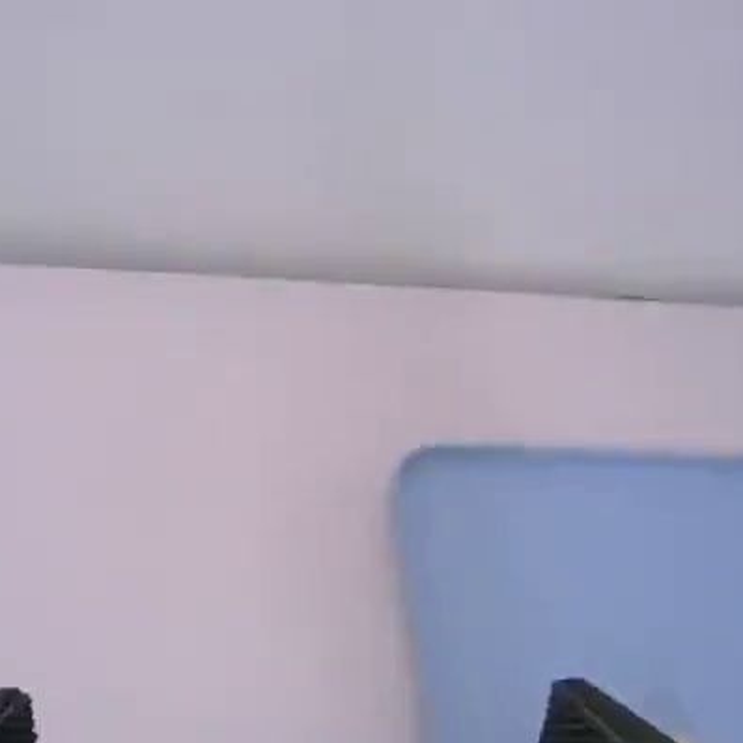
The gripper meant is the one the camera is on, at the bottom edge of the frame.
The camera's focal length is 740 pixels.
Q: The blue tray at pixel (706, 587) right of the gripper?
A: yes
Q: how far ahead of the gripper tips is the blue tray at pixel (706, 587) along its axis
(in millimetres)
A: approximately 238 mm
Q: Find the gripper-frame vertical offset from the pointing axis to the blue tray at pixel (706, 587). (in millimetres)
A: down: 151 mm
